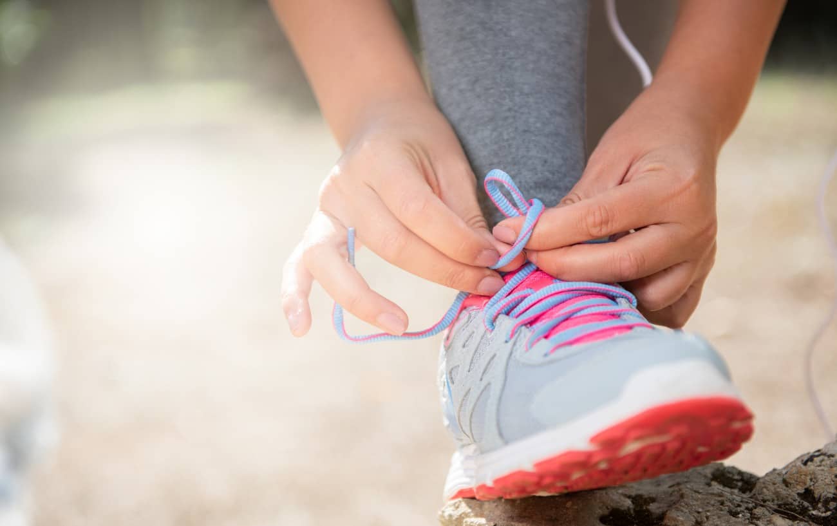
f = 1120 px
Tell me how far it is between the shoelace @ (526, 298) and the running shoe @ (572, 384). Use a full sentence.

The running shoe @ (572, 384) lies at a distance from the shoelace @ (526, 298) of about 93 millimeters.

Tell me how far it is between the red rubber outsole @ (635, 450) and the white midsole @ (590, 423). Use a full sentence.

The white midsole @ (590, 423) lies at a distance from the red rubber outsole @ (635, 450) of about 24 millimeters.

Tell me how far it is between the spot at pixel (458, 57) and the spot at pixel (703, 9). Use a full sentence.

The spot at pixel (703, 9) lies at a distance from the spot at pixel (458, 57) of about 168 millimeters.

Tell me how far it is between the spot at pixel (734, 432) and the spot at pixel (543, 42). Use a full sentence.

The spot at pixel (543, 42) lies at a distance from the spot at pixel (734, 432) of about 306 millimeters.

